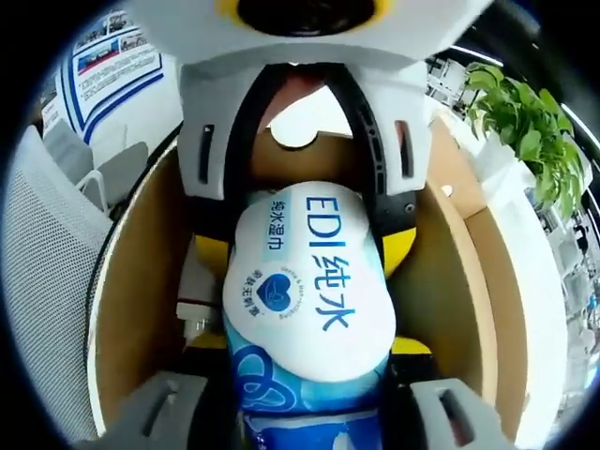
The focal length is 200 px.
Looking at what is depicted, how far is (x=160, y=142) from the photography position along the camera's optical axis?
133.8 centimetres

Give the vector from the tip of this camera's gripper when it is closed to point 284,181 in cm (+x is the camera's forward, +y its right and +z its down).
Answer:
(0.3, -2.8, -9.7)

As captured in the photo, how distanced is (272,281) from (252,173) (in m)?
0.080

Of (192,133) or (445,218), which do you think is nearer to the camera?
(192,133)

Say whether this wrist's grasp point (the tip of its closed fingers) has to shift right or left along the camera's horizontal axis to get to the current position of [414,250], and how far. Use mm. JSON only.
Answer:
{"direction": "right", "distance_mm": 57}

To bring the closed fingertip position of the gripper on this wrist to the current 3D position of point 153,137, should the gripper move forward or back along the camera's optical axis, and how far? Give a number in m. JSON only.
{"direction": "forward", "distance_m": 1.065}

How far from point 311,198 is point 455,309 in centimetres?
9.9

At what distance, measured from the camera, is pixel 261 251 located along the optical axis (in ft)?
0.290

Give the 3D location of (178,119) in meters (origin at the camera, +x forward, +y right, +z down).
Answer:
(1.512, -1.430, -1.345)

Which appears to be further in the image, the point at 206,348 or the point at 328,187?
the point at 328,187

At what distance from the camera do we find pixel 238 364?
0.068 m

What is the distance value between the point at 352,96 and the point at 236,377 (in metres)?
0.124

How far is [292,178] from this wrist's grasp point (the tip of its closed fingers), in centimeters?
10.0

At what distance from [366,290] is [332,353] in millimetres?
31

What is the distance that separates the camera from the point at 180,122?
1560mm

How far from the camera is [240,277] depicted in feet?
0.273

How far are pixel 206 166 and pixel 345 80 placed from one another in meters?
0.071

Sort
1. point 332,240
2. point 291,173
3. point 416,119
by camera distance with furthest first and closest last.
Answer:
1. point 291,173
2. point 332,240
3. point 416,119

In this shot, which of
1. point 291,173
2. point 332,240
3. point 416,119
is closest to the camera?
point 416,119

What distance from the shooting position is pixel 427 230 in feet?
0.348

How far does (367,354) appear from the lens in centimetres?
6.8

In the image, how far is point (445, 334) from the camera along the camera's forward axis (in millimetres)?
80

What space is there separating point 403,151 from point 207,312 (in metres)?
0.141

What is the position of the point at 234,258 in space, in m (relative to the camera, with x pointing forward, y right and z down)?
(0.090, -0.035, 0.008)

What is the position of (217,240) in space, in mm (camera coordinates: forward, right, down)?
(95, -48, -1)

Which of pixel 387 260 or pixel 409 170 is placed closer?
pixel 409 170

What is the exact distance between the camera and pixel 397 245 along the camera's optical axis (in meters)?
0.100
